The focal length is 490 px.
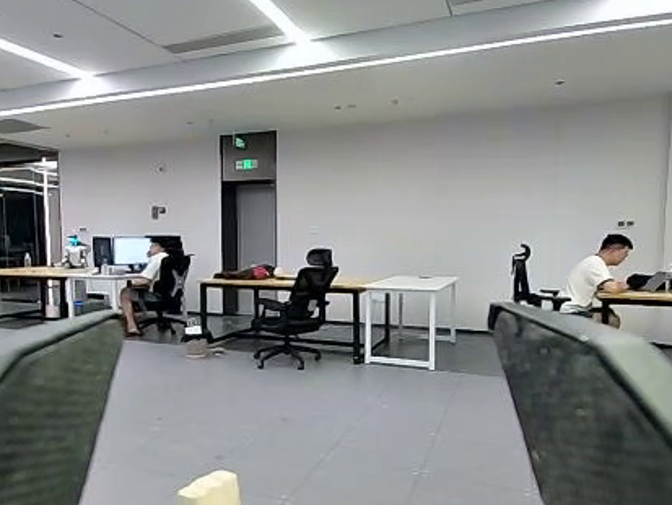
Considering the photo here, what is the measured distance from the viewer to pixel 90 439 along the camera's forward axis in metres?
0.083

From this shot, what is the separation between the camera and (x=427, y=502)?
5.980 feet

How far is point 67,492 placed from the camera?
7.5 cm

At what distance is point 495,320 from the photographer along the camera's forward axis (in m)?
0.103

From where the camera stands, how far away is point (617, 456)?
6.5 cm

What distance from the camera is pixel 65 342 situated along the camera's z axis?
0.075 meters

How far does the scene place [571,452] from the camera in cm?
7.4
